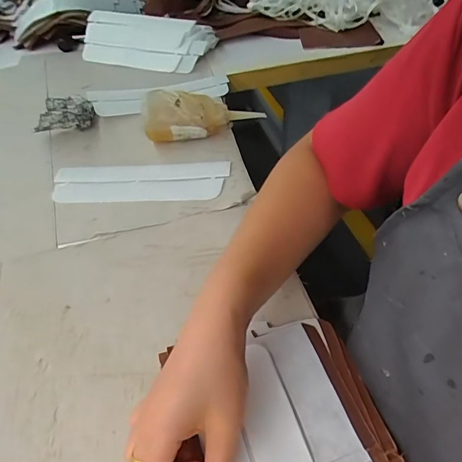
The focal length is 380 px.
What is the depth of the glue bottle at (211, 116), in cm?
51.5
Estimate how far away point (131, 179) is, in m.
0.483
